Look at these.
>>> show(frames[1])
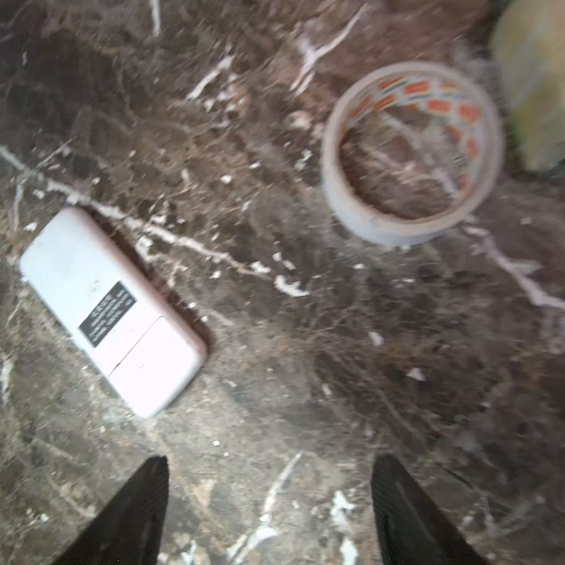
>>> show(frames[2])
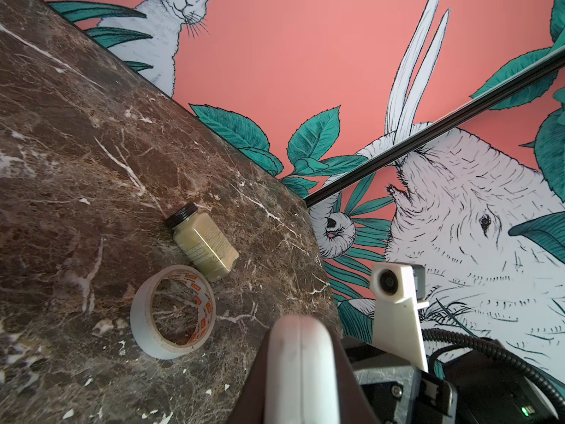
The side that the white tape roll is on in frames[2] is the left.
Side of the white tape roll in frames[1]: right.
